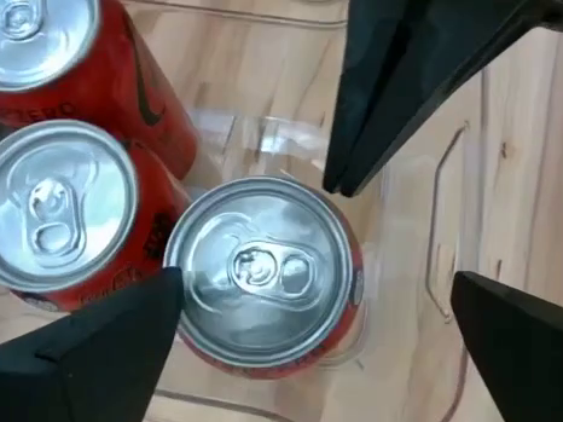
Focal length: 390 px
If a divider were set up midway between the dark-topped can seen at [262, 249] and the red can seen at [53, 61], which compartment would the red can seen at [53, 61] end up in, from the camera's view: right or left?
left

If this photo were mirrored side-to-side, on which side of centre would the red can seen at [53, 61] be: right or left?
right

